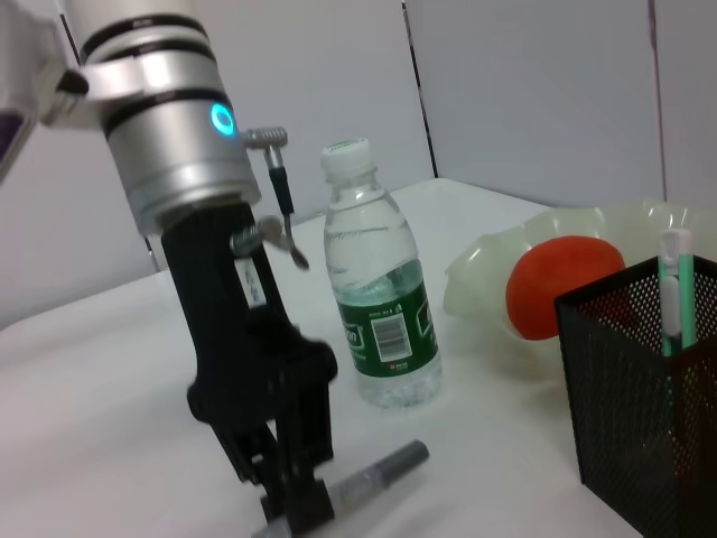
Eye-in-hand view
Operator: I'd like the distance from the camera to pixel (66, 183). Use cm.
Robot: 81.2 cm or so.
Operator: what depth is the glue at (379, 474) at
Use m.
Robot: That's 0.352 m.
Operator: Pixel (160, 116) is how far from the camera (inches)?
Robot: Roughly 11.9 in.
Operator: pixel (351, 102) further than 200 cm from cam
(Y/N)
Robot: N
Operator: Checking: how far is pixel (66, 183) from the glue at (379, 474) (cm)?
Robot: My estimate is 62.2 cm.
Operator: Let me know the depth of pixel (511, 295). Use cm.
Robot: Close to 46.3 cm.
